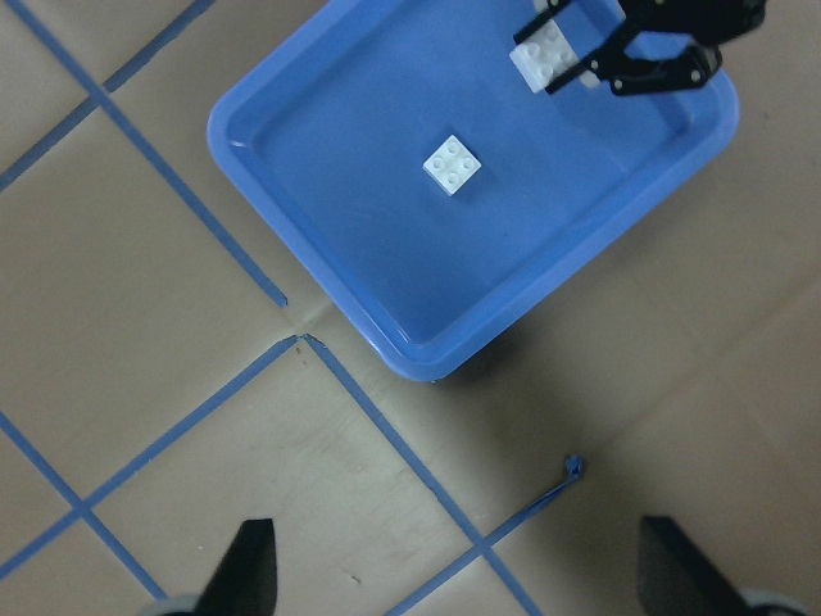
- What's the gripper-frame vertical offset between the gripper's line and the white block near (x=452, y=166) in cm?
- Up 13.6 cm.
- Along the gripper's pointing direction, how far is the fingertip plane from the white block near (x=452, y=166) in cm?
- 31.2 cm.
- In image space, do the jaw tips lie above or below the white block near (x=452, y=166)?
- Below.
